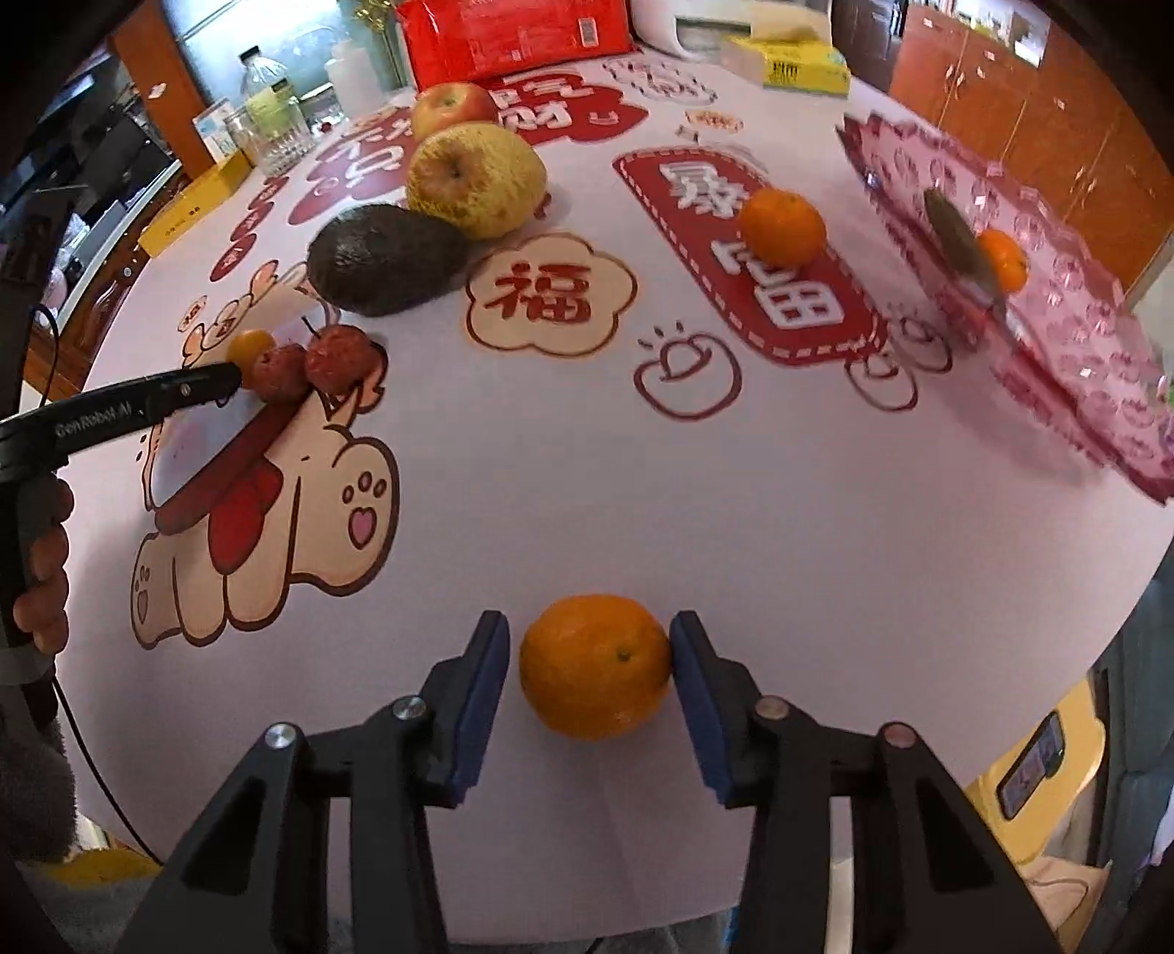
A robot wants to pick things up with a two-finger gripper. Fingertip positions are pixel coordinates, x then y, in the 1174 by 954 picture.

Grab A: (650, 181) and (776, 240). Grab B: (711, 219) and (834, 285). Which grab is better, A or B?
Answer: B

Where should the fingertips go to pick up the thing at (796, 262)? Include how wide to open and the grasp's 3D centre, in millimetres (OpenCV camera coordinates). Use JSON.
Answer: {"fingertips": [[712, 208], [847, 285]], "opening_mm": 83, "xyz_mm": [96, -132, 184]}

